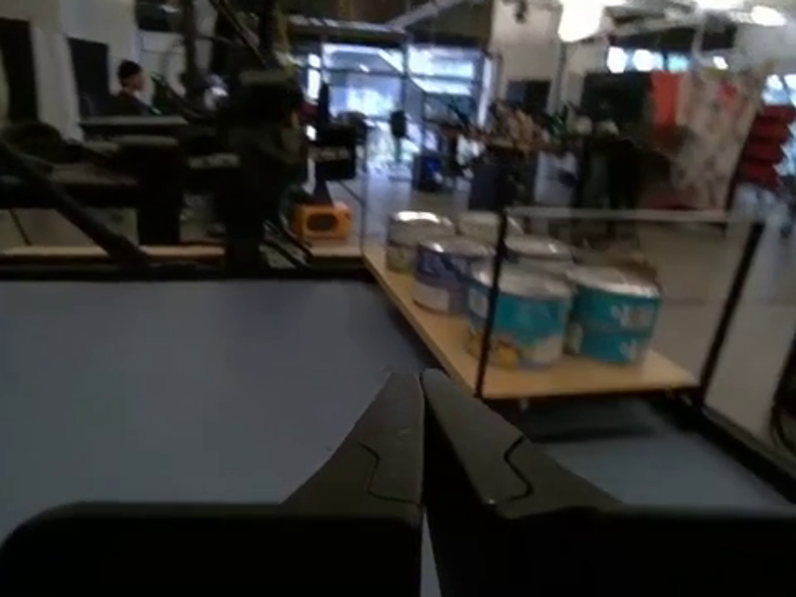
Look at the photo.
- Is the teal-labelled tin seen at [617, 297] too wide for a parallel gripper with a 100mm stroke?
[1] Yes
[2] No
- 2
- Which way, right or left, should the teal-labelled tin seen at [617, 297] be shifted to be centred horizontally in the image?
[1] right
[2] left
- 2
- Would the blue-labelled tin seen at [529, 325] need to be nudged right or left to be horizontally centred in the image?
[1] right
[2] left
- 2
